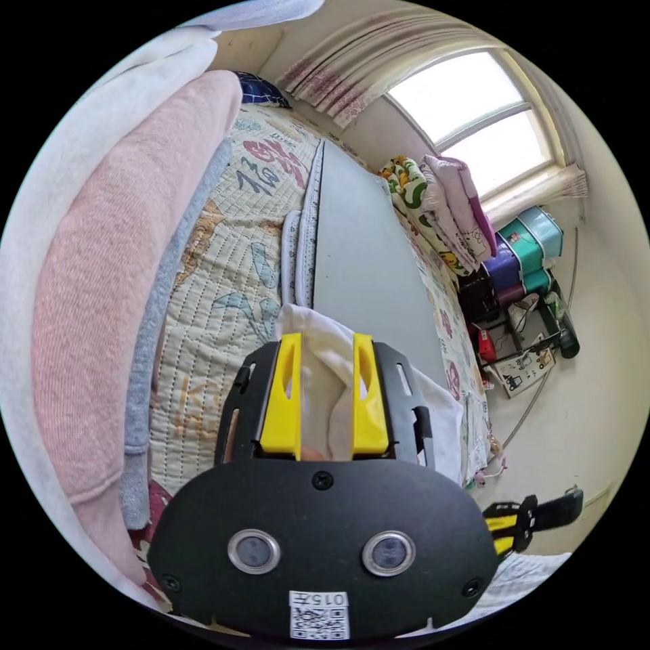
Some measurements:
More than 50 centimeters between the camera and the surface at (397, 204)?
Yes

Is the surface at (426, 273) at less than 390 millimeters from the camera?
No

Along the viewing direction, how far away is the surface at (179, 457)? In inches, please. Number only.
4.4

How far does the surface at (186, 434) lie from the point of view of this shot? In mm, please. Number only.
125

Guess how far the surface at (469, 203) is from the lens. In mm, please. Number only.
828

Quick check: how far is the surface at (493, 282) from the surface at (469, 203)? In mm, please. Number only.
1032

